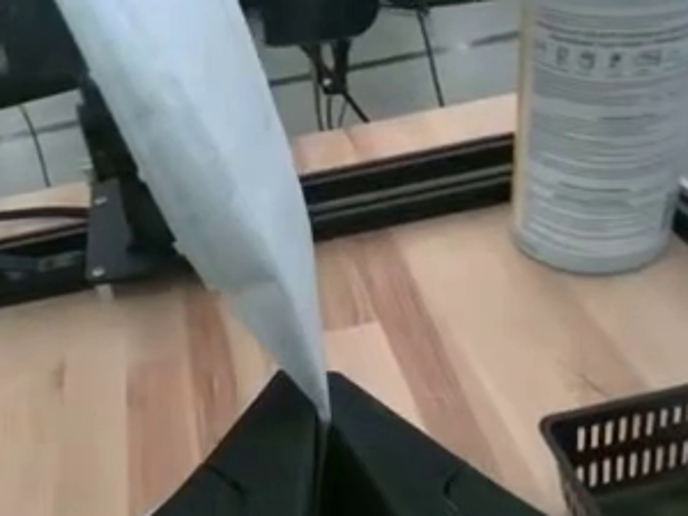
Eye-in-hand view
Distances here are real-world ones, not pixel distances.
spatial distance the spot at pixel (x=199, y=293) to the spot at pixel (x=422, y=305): 6in
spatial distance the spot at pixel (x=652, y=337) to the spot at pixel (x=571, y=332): 2in
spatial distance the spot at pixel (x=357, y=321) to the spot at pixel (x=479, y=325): 3in
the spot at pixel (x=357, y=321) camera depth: 20in
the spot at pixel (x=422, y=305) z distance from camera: 21in
